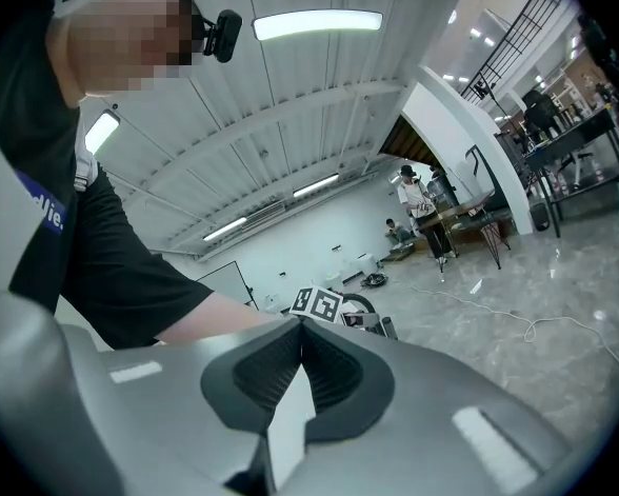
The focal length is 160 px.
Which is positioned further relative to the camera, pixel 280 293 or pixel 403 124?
pixel 280 293

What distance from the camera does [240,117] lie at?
1.512 meters

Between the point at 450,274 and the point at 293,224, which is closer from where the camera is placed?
the point at 450,274

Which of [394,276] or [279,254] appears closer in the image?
[394,276]

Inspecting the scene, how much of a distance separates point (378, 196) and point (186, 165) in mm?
5127

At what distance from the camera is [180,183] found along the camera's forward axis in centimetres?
194.4

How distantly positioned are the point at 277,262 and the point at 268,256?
0.309 meters

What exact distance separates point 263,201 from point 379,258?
3.789 metres

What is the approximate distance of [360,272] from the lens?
4654 millimetres

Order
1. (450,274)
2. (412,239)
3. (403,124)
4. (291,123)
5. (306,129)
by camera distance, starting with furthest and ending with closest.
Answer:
1. (412,239)
2. (403,124)
3. (306,129)
4. (291,123)
5. (450,274)

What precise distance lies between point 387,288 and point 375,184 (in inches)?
145.65

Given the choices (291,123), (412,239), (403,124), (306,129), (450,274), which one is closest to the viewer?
(450,274)

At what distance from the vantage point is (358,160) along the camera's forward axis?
395.4 centimetres

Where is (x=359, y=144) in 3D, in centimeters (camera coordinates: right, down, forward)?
(123.7, -250.2, 334.2)

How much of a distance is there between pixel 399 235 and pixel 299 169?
336.3 centimetres

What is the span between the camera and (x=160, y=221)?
2389 mm

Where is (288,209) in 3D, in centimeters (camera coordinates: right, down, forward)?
(-59.9, -113.6, 450.1)

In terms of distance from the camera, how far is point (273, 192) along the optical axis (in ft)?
10.938

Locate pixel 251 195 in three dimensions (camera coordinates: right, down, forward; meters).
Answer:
(-1.302, -1.169, 3.291)

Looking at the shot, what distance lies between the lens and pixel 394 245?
475.8cm

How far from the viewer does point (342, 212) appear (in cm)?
476.1

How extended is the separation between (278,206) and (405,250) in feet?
11.662

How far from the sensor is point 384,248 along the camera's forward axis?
15.592 ft
